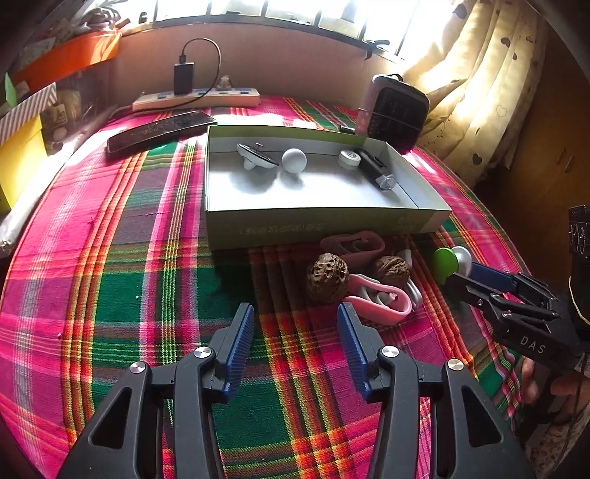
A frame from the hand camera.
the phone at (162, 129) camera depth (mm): 239
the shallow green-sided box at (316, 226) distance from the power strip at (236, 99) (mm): 355
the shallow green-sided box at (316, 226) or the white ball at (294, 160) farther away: white ball
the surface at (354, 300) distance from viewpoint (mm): 134
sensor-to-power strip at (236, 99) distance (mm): 353
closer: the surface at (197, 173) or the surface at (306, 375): surface at (306, 375)
